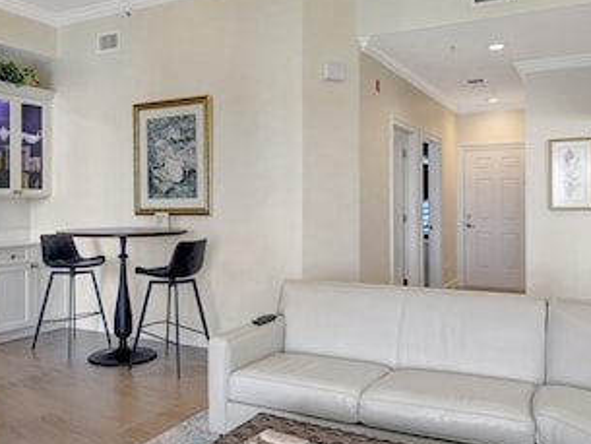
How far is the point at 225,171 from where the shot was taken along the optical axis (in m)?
4.65

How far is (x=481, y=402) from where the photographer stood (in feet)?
7.76

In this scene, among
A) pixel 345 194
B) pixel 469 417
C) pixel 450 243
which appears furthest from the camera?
pixel 450 243

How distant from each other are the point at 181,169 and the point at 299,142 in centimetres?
113

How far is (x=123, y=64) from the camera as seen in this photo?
201 inches

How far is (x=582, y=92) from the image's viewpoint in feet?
18.5

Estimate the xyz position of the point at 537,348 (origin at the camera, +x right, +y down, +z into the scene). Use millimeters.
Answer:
(1112, 581, 2717)

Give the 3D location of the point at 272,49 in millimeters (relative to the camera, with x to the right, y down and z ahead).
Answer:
(-193, -1357, 4424)

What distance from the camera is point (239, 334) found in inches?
116

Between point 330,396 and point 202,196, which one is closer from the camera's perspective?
point 330,396

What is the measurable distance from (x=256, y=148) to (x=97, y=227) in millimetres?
1815

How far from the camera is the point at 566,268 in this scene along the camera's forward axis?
5.74 metres

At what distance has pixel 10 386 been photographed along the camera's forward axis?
3.66 metres

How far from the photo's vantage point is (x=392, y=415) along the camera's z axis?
245 cm

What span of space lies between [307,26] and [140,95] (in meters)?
1.67

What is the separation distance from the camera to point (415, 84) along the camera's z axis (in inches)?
248

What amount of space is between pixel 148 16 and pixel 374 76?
2102 mm

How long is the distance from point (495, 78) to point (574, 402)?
4741 mm

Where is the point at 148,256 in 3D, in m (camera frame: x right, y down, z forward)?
(-1.32, 0.31, 4.97)

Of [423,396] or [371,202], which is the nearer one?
[423,396]

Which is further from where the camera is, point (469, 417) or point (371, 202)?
point (371, 202)

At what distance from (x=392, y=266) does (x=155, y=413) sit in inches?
116

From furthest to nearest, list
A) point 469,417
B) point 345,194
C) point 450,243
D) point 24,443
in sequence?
point 450,243 > point 345,194 > point 24,443 > point 469,417
